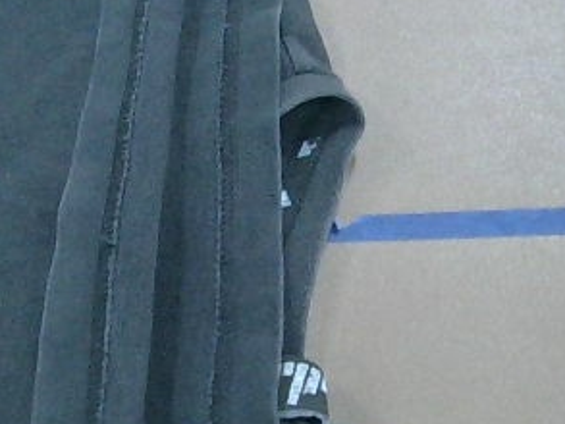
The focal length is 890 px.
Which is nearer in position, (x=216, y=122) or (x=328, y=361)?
(x=328, y=361)

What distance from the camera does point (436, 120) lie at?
317mm

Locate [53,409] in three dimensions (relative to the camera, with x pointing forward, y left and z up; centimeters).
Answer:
(26.4, 7.0, -6.0)

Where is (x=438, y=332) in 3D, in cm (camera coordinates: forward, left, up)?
(28.1, -4.9, -3.8)

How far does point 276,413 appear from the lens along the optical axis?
260mm

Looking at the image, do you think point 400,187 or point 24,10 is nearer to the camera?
point 400,187

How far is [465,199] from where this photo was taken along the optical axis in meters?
0.302

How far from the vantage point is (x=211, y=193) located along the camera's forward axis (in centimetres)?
30.2

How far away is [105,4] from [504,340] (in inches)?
7.52

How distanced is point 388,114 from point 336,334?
8.4 centimetres

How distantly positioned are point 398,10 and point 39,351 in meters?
0.180

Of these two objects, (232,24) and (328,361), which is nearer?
(328,361)

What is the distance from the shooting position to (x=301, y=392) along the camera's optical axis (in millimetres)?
262

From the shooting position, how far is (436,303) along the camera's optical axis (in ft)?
0.937

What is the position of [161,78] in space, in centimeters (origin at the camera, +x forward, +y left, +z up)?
(32.0, 4.3, 4.7)

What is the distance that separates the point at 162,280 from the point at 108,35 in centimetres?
10.2

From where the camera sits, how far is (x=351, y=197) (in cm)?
30.5

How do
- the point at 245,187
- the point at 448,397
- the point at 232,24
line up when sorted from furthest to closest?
1. the point at 232,24
2. the point at 245,187
3. the point at 448,397

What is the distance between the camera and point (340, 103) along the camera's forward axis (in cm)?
31.4

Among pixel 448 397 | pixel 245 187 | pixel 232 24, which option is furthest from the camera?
pixel 232 24

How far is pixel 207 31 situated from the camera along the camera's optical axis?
0.331 m

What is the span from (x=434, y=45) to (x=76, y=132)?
0.436 feet

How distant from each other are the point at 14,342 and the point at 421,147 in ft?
0.496
